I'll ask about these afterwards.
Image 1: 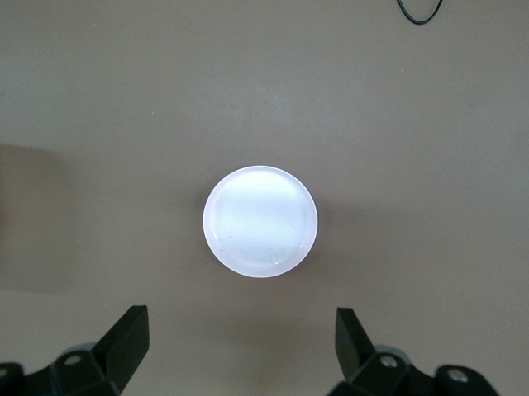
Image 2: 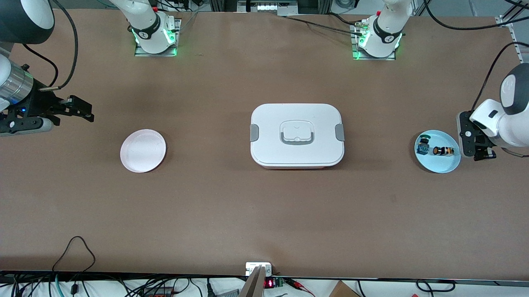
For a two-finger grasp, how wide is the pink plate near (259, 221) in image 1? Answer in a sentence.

The real-world width of the pink plate near (259, 221) in image 1 is close to 7.4 inches.

